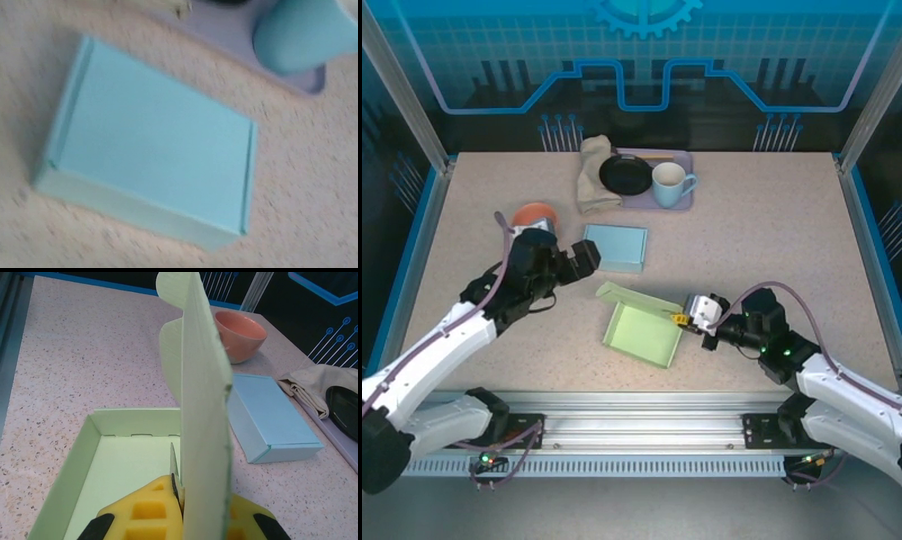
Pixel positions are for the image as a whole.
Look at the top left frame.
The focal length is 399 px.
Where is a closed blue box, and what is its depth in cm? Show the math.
Location: (149, 159)
Opposite edges: (132, 224), (182, 84)
Apparent size = √((182 − 132)² + (224 − 84)²) = 149 px
Actual size ≈ 11.1 cm
Distance from the camera = focal length × actual size / apparent size = 399 × 11.1 / 149 = 29.7 cm
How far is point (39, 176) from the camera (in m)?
0.25
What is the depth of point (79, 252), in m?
0.27
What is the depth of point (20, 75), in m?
0.28
